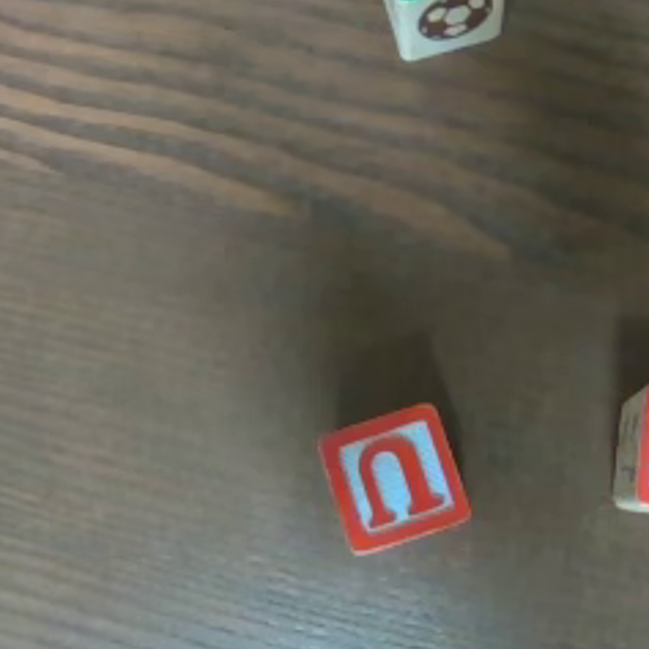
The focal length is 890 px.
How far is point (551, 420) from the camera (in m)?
0.246
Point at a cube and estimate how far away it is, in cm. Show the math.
Position in the image: (384, 458)
Edge pixels: (373, 419), (413, 538)
Size in pixels = sqrt((413 - 373)^2 + (538 - 419)^2) = 126 px
Physical size: about 3.0 cm
Distance = focal length * physical size / size in pixels = 890 * 3.0 / 126 = 21.2 cm
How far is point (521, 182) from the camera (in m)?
0.254
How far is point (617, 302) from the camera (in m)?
0.249
